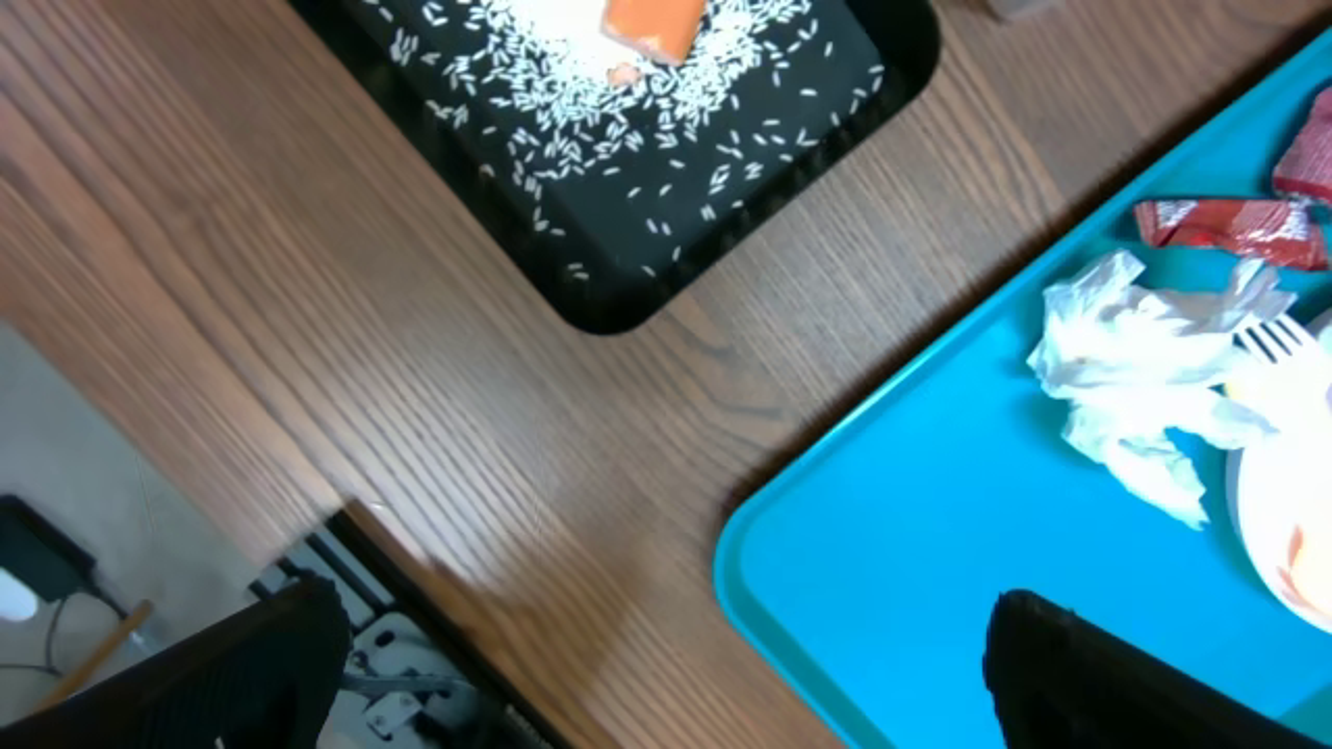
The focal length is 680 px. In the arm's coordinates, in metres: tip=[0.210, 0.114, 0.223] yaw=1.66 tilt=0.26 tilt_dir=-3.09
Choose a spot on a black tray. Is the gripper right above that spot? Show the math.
Black tray: pixel (608, 304)
Where the gripper would land: (661, 352)
Offset right in the image ≈ -0.024 m
Offset up in the image ≈ 0.023 m
Image right, in the arm's axes = (cos(yaw), sin(yaw)) = (cos(1.66), sin(1.66)) = (-0.089, 0.996)
Image up, in the arm's axes = (-sin(yaw), cos(yaw)) = (-0.996, -0.089)
Move = offset right × image right + offset up × image up = -0.024 × (-0.089, 0.996) + 0.023 × (-0.996, -0.089) = (-0.021, -0.026) m
Goal = tip + move = (0.210, 0.114) + (-0.021, -0.026) = (0.189, 0.088) m
Distance to move = √((-0.021)² + (-0.026)²) = 0.033 m
Lined up (within 0.02 m)? 0.033 ≥ 0.02, so no
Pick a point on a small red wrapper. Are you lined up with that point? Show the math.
Small red wrapper: pixel (1264, 229)
Where the gripper would land: (661, 352)
Offset right in the image ≈ 0.261 m
Offset up in the image ≈ 0.061 m
Image right, in the arm's axes = (cos(yaw), sin(yaw)) = (cos(1.66), sin(1.66)) = (-0.089, 0.996)
Image up, in the arm's axes = (-sin(yaw), cos(yaw)) = (-0.996, -0.089)
Move = offset right × image right + offset up × image up = 0.261 × (-0.089, 0.996) + 0.061 × (-0.996, -0.089) = (-0.084, 0.255) m
Goal = tip + move = (0.210, 0.114) + (-0.084, 0.255) = (0.126, 0.369) m
Distance to move = √((-0.084)² + 0.255²) = 0.268 m
Lined up (within 0.02 m)? 0.268 ≥ 0.02, so no
